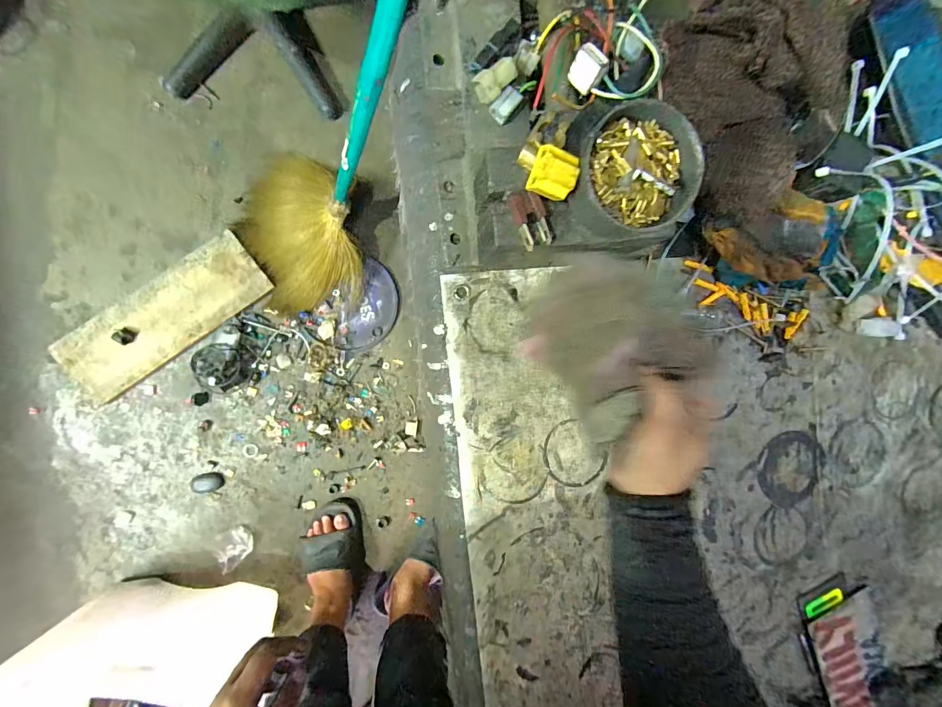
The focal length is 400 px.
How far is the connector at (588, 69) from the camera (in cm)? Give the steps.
Endpoints: (599, 49), (573, 88)
True span ≈ 3.5 cm
Span in pixels = √((599 - 573)² + (88 - 49)²) = 47 px
Distance = focal length · true span / span in pixels = 400 · 3.5 / 47 = 29.8 cm
